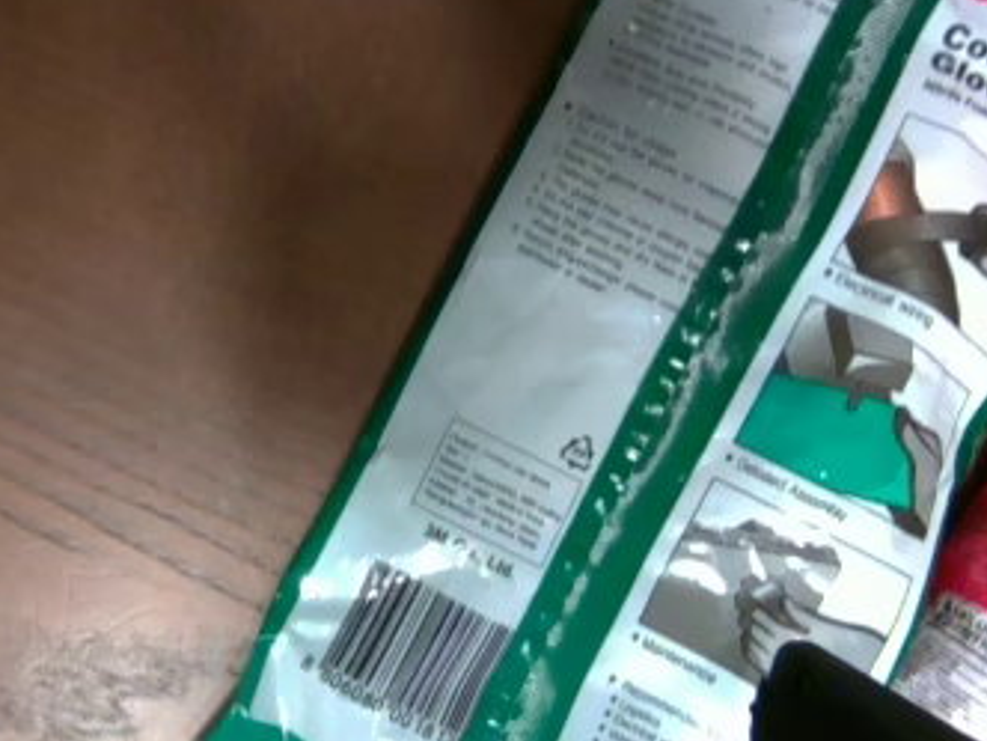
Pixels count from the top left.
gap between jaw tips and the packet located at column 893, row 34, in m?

Measured at the fingertips, my distance to the packet located at column 893, row 34 is 0.208 m.

